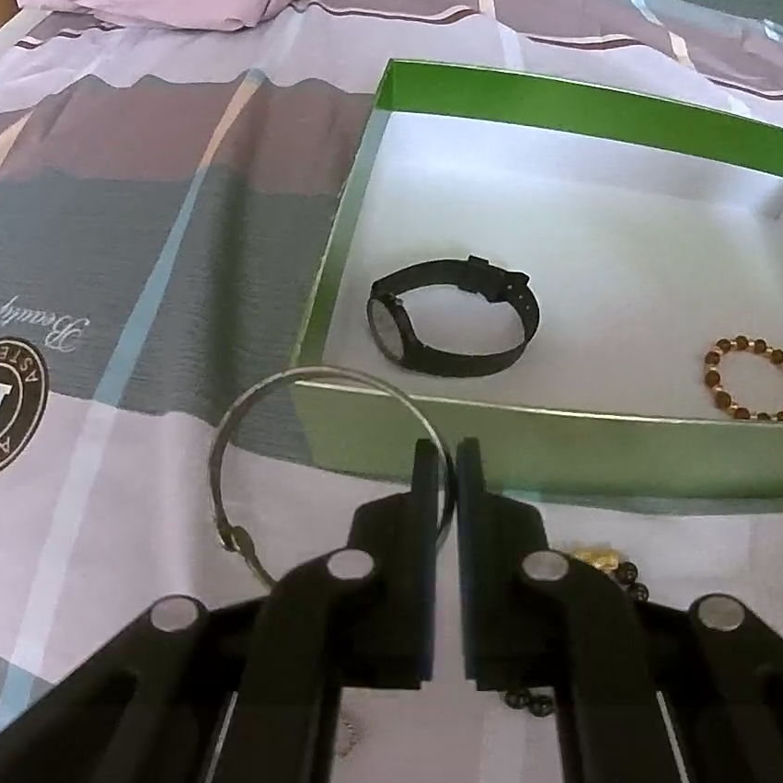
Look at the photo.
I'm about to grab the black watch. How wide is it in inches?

3.2 inches.

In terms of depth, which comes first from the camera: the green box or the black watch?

The green box.

